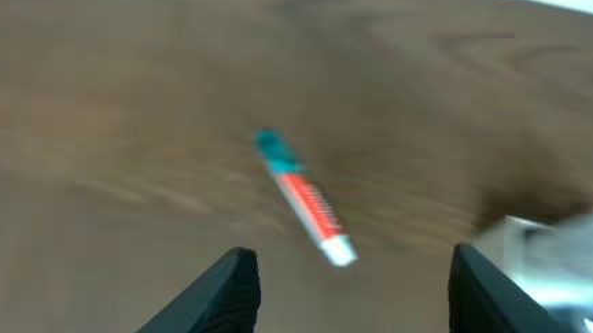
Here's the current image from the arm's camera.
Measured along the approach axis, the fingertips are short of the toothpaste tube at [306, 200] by 10.5 inches.
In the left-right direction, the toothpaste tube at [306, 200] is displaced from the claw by 1.3 inches left.
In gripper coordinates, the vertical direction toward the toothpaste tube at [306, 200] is down.
